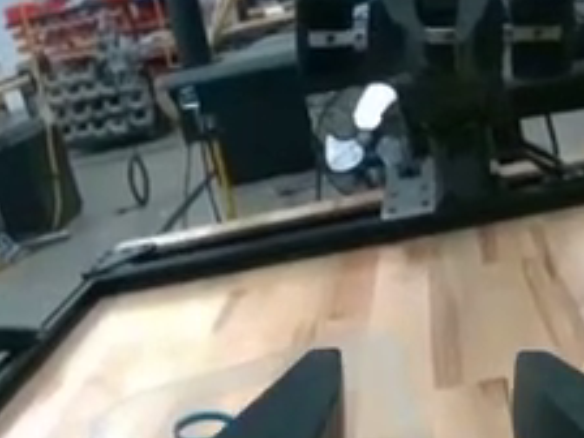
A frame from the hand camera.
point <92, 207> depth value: 365.8 cm.
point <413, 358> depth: 43.2 cm.
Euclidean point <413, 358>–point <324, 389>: 35.0 cm.
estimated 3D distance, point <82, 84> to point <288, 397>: 418.7 cm.
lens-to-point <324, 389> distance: 9.2 cm.
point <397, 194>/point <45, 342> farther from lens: Point <397, 194>.
